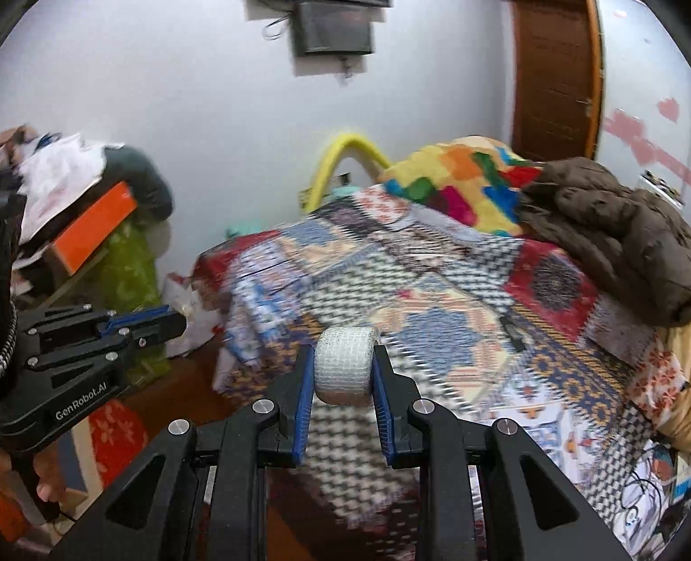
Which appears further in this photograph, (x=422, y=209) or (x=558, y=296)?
(x=422, y=209)

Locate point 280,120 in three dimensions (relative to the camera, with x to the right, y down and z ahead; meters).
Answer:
(-0.261, -0.655, 0.975)

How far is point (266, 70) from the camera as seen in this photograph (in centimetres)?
81.4

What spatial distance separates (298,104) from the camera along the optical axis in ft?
3.21

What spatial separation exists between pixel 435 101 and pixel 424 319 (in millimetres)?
1579

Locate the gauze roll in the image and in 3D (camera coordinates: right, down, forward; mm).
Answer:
[345,366], at (0, 33, 105)

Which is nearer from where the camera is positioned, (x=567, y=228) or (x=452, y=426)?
(x=452, y=426)

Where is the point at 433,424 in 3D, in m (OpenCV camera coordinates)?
(0.025, 0.040, 0.067)

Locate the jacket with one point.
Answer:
[624,226]

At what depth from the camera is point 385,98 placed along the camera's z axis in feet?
3.92

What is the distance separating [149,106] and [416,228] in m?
0.97

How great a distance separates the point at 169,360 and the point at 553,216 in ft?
4.32

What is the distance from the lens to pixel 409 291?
45.4 centimetres

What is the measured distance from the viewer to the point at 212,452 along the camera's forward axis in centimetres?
6.0

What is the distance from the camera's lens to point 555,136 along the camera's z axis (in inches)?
68.01

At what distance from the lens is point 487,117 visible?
1764mm

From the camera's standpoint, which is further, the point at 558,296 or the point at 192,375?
the point at 192,375

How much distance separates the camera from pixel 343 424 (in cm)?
32.0

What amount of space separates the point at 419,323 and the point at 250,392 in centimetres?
30.4
